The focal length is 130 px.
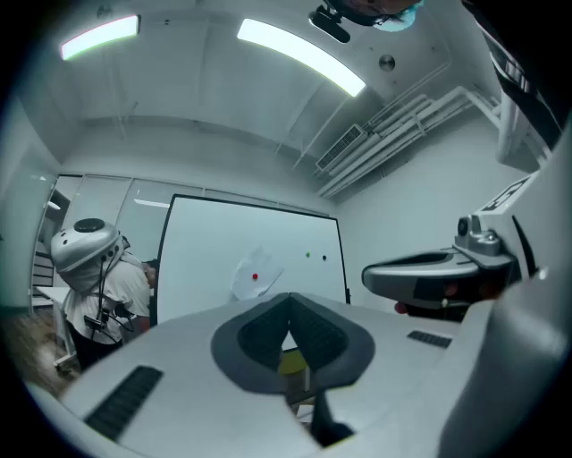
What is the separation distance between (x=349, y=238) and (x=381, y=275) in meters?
2.500

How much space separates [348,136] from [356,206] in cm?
122.2

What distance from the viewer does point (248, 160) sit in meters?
2.098

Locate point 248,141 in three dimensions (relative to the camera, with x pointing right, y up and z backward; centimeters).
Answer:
(-69.5, 154.3, -213.5)

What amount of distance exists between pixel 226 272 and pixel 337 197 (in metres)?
2.713

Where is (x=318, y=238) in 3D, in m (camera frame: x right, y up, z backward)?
(0.228, -0.077, -0.952)

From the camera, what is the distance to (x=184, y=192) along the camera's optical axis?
151.6 cm

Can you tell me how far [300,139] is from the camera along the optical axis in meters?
2.004

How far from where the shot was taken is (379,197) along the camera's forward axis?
1.902 metres

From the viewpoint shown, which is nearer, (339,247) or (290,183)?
(339,247)

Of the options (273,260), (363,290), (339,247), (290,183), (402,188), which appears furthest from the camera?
(290,183)

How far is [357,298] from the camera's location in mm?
1941

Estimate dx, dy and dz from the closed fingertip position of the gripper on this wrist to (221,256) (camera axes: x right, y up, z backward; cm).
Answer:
(-34.8, -9.5, -54.2)

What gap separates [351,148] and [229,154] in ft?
6.255

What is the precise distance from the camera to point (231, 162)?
6.379 feet

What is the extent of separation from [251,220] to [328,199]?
2.298 m

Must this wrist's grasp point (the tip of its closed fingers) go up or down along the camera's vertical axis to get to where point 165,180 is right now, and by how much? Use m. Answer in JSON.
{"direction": "up", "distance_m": 0.697}

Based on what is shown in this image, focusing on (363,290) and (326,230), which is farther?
(363,290)

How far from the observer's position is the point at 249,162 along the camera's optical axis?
210.6 cm

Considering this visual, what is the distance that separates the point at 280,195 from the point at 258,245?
1585 millimetres

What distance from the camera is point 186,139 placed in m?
1.673

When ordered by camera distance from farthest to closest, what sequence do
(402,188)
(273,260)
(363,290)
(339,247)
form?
1. (363,290)
2. (402,188)
3. (339,247)
4. (273,260)

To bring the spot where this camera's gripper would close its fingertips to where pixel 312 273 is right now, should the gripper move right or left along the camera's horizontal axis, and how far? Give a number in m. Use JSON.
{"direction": "right", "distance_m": 0.157}

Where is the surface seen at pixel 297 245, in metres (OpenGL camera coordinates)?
(0.067, -0.115, -0.860)

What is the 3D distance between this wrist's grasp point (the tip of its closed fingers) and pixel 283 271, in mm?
687

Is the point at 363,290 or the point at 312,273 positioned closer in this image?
the point at 312,273

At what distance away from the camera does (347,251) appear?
2.328 m
